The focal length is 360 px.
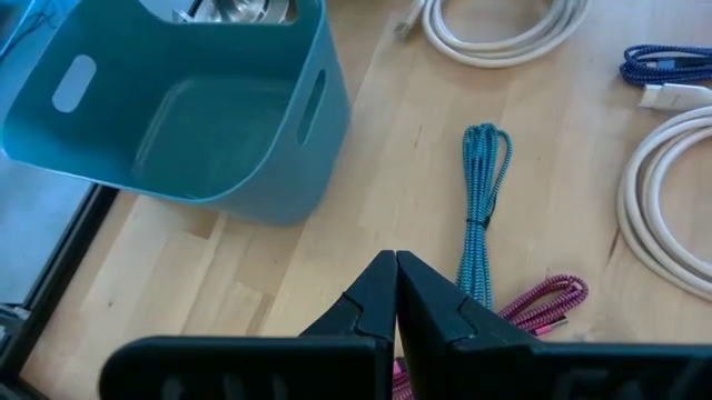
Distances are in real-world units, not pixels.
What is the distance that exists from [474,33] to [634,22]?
0.448ft

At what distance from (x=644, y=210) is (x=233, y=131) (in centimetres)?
38.3

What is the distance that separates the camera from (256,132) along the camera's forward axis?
15.13 inches

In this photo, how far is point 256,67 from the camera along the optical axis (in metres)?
0.386

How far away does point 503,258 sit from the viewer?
0.280m

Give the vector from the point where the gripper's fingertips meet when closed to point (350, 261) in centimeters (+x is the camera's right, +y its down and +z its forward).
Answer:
(-1.7, 3.1, 20.1)

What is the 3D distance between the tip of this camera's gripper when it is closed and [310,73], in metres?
0.191

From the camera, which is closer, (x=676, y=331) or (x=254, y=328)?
(x=676, y=331)

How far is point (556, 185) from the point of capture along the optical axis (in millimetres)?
288

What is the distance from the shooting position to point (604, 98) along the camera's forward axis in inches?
11.88

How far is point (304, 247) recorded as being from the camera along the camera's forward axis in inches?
12.87

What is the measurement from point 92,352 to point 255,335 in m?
0.175

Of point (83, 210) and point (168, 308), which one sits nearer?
point (168, 308)

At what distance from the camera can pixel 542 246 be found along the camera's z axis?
0.903ft

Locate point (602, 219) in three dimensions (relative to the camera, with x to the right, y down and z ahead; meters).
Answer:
(0.185, 0.012, 0.271)

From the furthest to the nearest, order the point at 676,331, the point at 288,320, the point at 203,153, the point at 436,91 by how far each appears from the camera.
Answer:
the point at 203,153 → the point at 436,91 → the point at 288,320 → the point at 676,331

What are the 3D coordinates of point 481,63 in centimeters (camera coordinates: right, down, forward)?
(11.6, -13.3, 34.2)

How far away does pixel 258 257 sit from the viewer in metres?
0.335

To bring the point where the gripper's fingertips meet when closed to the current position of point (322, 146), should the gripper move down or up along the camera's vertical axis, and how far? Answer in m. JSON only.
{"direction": "up", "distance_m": 0.067}

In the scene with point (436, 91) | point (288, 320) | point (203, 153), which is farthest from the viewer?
point (203, 153)

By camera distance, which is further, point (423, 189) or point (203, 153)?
point (203, 153)

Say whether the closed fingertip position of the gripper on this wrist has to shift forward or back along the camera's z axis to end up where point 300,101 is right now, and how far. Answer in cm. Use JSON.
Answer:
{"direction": "forward", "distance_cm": 13.7}

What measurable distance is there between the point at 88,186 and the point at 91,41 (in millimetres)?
159

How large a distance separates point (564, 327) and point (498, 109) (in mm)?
188

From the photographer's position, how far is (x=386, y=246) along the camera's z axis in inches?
12.11

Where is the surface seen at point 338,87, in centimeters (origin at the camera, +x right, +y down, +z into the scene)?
(-1.8, -10.1, 31.3)

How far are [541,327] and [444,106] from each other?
0.672 ft
